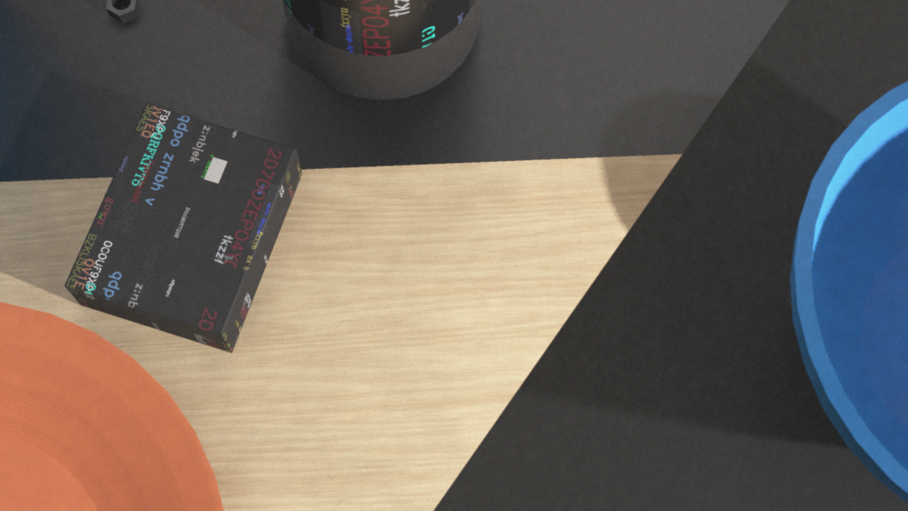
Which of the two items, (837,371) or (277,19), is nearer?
(837,371)

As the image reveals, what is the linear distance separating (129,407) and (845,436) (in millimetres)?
335

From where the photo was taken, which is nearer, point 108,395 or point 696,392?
point 696,392

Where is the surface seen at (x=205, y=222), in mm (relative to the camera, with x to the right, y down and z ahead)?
(-101, -13, 504)

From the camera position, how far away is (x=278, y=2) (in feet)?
1.872

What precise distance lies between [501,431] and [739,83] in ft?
0.309

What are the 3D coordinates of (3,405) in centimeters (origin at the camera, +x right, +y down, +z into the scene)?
(-17.9, 6.0, 49.6)

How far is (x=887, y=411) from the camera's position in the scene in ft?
0.804

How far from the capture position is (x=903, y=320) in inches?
9.91

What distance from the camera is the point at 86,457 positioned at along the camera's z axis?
1.609 feet

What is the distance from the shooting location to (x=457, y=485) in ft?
0.796

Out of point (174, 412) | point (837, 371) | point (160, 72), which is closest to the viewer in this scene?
point (837, 371)

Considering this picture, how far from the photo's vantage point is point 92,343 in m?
0.489

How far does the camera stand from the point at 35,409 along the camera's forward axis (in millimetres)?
495

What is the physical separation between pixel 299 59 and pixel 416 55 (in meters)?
0.066

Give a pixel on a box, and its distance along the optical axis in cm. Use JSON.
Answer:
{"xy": [186, 228], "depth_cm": 50.3}

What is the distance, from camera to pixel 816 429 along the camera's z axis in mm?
248
